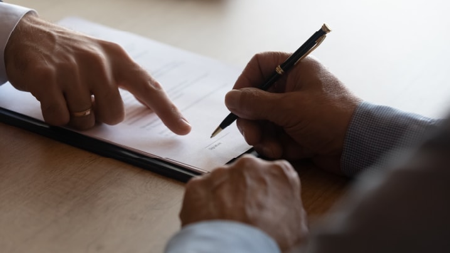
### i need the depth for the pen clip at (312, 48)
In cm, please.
80.0

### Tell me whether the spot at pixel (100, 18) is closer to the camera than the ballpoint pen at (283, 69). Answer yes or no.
no

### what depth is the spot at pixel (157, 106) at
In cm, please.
84.0

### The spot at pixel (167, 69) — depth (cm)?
92.3

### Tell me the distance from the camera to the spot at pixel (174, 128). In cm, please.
81.6

